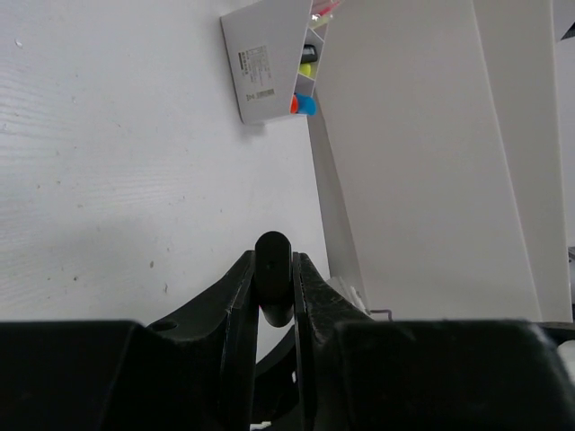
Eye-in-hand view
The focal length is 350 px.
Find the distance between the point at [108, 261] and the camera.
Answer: 9.9 inches
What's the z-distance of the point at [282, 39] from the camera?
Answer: 17.1 inches
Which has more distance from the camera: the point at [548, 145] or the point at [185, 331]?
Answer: the point at [548, 145]
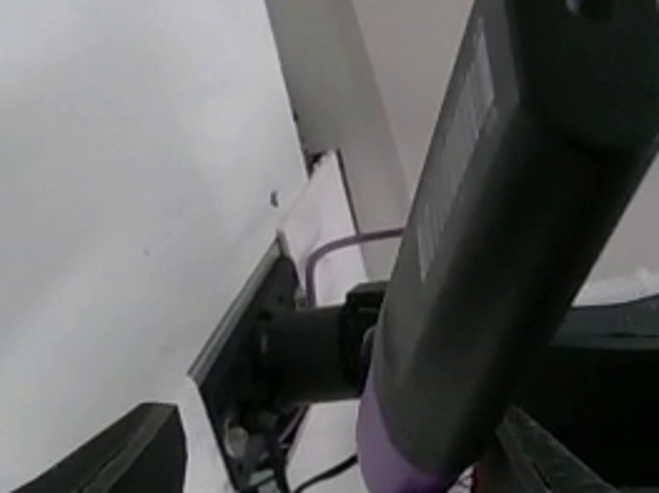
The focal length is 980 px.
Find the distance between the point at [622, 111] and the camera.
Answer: 2.8 inches
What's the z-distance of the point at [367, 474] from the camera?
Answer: 5.9 inches
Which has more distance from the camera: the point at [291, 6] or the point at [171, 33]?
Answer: the point at [291, 6]
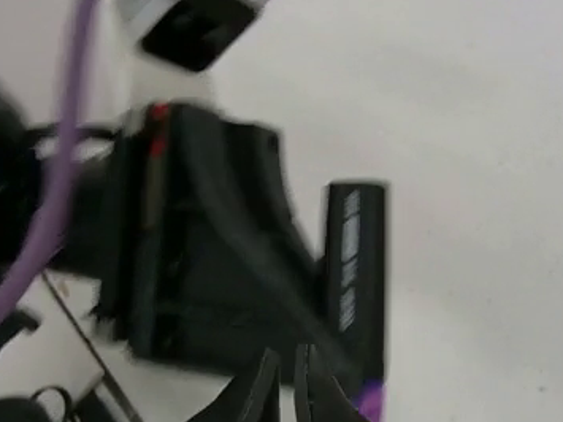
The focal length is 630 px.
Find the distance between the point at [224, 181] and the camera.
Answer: 9.2 inches
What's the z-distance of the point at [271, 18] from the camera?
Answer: 26.0 inches
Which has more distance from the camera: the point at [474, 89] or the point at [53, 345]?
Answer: the point at [53, 345]
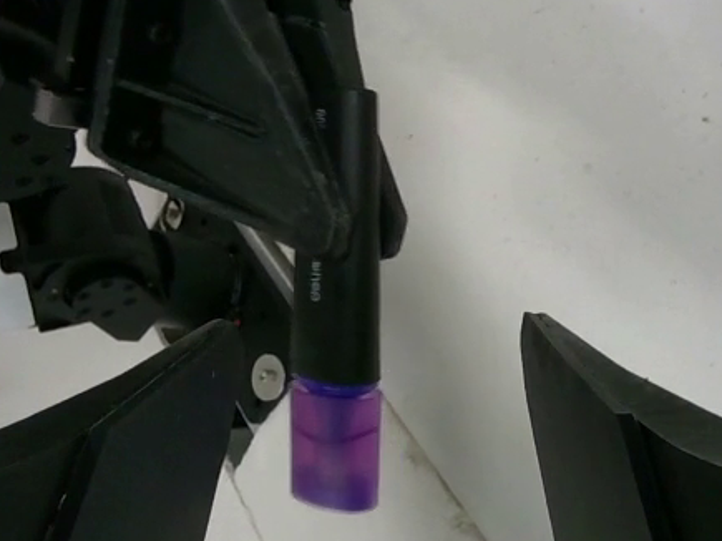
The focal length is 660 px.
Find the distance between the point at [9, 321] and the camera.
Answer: 13.9 inches
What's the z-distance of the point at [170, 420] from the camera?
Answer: 4.2 inches
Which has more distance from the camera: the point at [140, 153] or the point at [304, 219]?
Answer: the point at [140, 153]
